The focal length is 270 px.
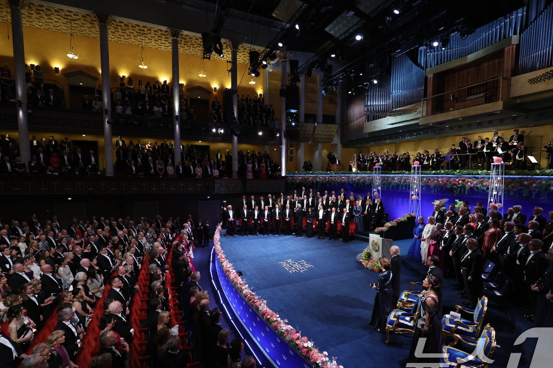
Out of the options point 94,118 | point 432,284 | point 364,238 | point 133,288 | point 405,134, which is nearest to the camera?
point 432,284

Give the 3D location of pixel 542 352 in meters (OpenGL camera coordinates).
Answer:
(3.74, -2.38, -3.90)

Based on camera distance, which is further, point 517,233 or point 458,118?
point 458,118

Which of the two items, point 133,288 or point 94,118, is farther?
point 94,118

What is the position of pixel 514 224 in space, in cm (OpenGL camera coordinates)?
(481, -83, -562)

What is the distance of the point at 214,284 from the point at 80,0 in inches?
596

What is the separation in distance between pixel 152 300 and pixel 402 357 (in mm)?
3884

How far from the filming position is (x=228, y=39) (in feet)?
53.7

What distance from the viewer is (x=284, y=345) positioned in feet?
12.1

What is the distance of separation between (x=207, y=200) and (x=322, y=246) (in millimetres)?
7516

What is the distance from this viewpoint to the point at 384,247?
25.8ft

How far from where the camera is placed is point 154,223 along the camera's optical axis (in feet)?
37.9

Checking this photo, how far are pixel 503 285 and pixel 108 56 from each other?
17.8 meters

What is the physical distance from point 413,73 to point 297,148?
385 inches

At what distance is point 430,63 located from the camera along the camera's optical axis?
15.0 metres

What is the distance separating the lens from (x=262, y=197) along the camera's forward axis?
13812 millimetres

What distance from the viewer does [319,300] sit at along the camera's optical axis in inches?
238

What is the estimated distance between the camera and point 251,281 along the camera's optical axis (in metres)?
7.15

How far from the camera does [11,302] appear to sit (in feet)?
11.4

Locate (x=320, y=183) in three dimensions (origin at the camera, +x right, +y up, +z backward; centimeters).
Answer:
(264, 5, -1652)

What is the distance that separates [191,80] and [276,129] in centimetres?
731

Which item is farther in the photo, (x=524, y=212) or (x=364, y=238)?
(x=364, y=238)

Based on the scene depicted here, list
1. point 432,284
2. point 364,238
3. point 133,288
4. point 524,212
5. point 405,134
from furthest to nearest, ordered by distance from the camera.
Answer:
point 405,134, point 364,238, point 524,212, point 133,288, point 432,284
